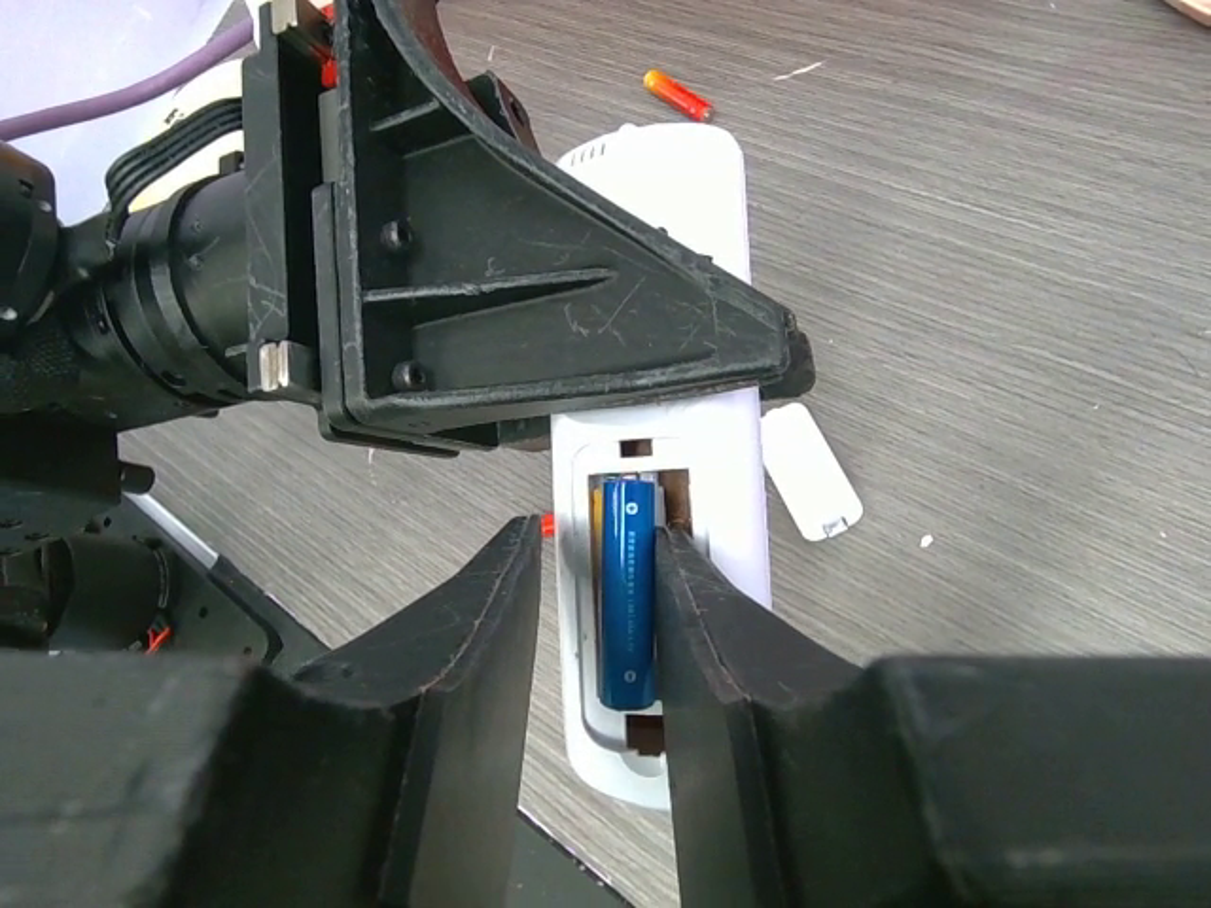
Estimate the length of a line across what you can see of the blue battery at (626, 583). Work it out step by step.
Real size: about 4.4 cm
Edges: (625, 710), (628, 479)
Apparent size = sqrt((628 - 625)^2 + (710 - 479)^2) = 231 px
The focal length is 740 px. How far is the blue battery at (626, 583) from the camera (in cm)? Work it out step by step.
Distance from the camera = focal length * real size / apparent size = 740 * 4.4 / 231 = 14.1 cm
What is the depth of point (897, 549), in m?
0.30
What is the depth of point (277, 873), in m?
0.04
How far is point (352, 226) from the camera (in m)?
0.14
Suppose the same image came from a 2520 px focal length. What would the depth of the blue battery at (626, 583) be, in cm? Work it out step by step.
Distance from the camera = focal length * real size / apparent size = 2520 * 4.4 / 231 = 48.0 cm
